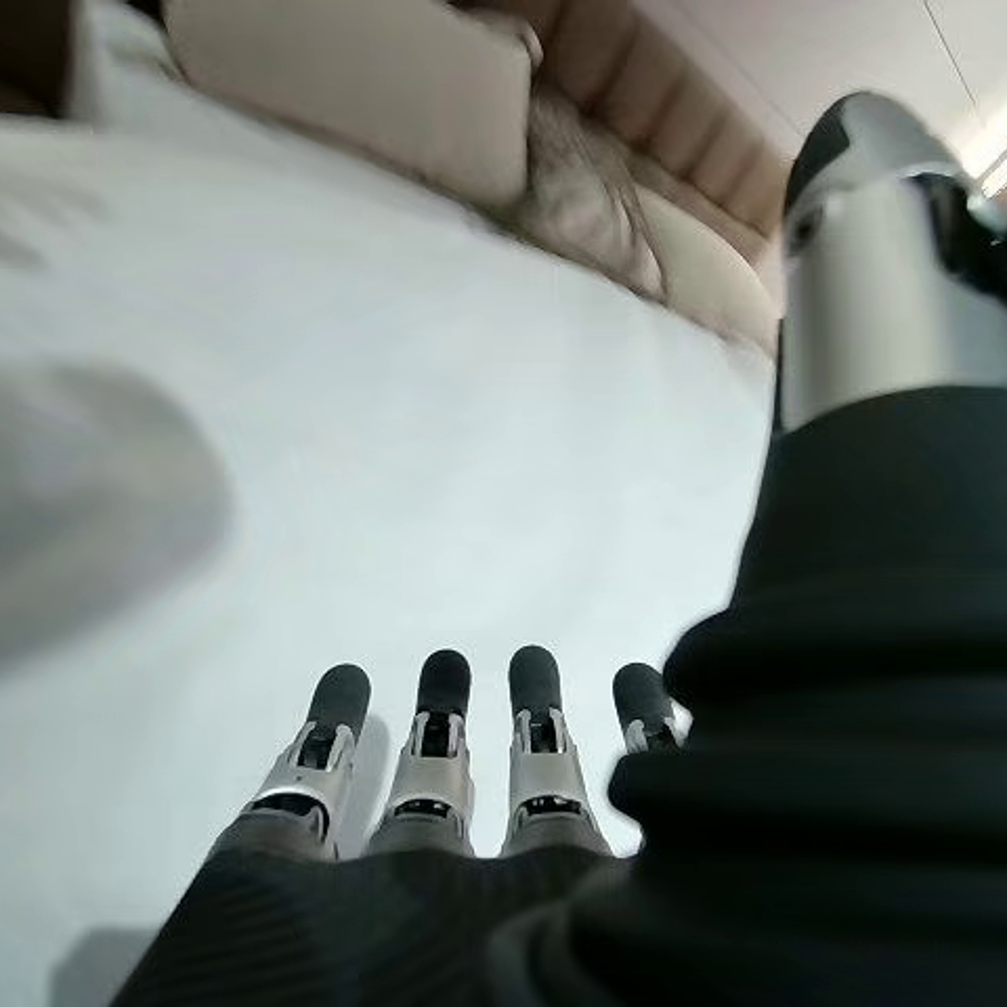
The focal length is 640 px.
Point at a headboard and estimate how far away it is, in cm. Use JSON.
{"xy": [699, 152], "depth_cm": 164.6}
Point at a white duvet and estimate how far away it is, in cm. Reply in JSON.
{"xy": [271, 420], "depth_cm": 34.1}
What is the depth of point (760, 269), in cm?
223.1
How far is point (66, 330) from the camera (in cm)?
32.5
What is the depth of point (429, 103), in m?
1.010
